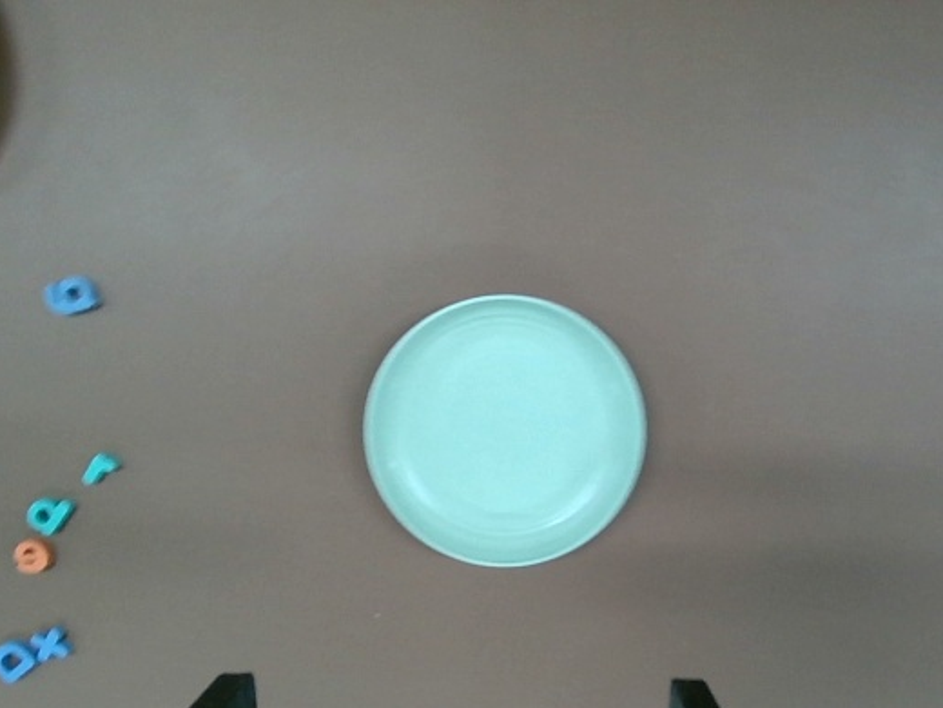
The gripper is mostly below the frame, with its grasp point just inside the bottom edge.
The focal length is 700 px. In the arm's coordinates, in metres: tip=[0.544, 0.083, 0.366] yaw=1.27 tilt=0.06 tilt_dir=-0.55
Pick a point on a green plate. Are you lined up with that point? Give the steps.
Green plate: at (505, 422)
Spot straight below the gripper: (503, 433)
Offset right in the image ~ 0.000 m
Offset up in the image ~ 0.009 m
Image right, in the arm's axes = (cos(yaw), sin(yaw)) = (cos(1.27), sin(1.27)) = (0.296, 0.955)
Image up, in the arm's axes = (-sin(yaw), cos(yaw)) = (-0.955, 0.296)
Move = offset right * image right + offset up * image up = 0.000 * (0.296, 0.955) + 0.009 * (-0.955, 0.296) = (-0.009, 0.003) m
Goal = tip + move = (0.544, 0.083) + (-0.009, 0.003) = (0.535, 0.086) m
Length of the move = sqrt((-0.009)**2 + 0.003**2) = 0.009 m
Lined up (within 0.02 m)? 0.009 < 0.02, so yes
